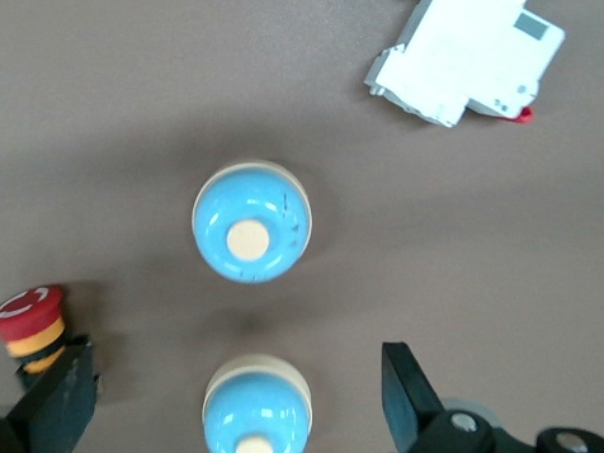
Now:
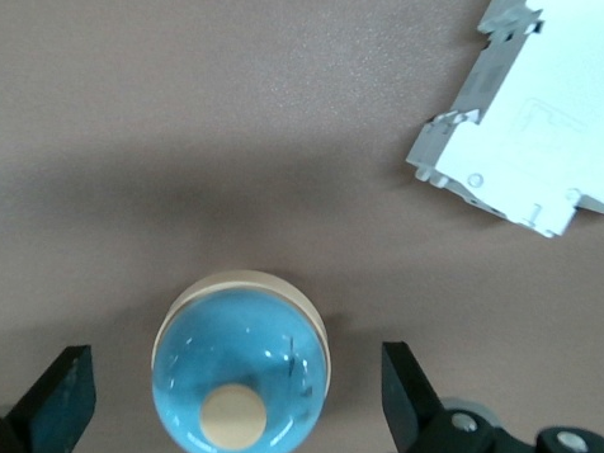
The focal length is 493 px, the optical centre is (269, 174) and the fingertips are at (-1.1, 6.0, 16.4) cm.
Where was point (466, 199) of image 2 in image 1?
[400, 105]
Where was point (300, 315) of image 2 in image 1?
[289, 184]
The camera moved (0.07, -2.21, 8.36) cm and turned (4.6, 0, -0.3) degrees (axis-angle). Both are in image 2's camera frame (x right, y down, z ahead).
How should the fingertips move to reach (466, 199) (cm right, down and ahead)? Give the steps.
Same point in image 1: (400, 105)
Lens distortion: small
With the camera's turn undone = (400, 105) rotated by (-4.6, 0, 0.3) degrees = (399, 146)
Parallax in x = 399 - 466 = -67 px
Pixels from centre = 399 - 269 = 130 px
Depth = (focal length * move right - pixels from centre * move ahead) / parallax = (493 * 0.07 - 130 * 8.36) / (-67) = (34.51 - 1086.8) / (-67) = -1052.29 / (-67) = 15.7 cm
Right of the camera = (x - centre x) * depth / focal length = (466 - 269) * 15.7 / 493 = 6.3 cm
Down from the camera = (y - centre y) * depth / focal length = (199 - 174) * 15.7 / 493 = 0.8 cm
Offset = (right, down, depth) - fingertips = (6.3, 0.8, 15.7) - (-1.1, 6.0, 16.4) = (7.4, -5.2, -0.7) cm
If I closed now, would that point be between the fingertips? no
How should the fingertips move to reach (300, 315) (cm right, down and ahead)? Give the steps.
Same point in image 1: (289, 184)
Lens distortion: small
With the camera's turn undone = (289, 184) rotated by (-4.6, 0, 0.3) degrees = (289, 224)
Parallax in y = 224 - 315 = -91 px
Pixels from centre = 224 - 174 = 50 px
Depth = (focal length * move down - pixels from centre * move ahead) / parallax = (493 * (-2.21) - 50 * 8.36) / (-91) = (-1089.53 - 418) / (-91) = -1507.53 / (-91) = 16.6 cm
Right of the camera = (x - centre x) * depth / focal length = (300 - 269) * 16.6 / 493 = 1.0 cm
Down from the camera = (y - centre y) * depth / focal length = (315 - 174) * 16.6 / 493 = 4.7 cm
Offset = (right, down, depth) - fingertips = (1.0, 4.7, 16.6) - (-1.1, 6.0, 16.4) = (2.1, -1.3, 0.2) cm
If I closed now, would that point be between the fingertips? maybe
